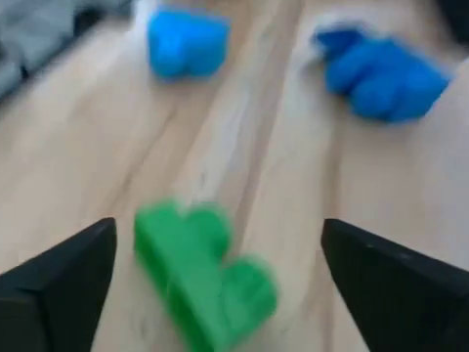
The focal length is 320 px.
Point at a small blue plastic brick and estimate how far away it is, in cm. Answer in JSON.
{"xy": [187, 34], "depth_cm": 24.2}
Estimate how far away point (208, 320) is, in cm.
11.1
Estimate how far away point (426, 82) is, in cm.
21.3
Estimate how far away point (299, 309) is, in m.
0.144
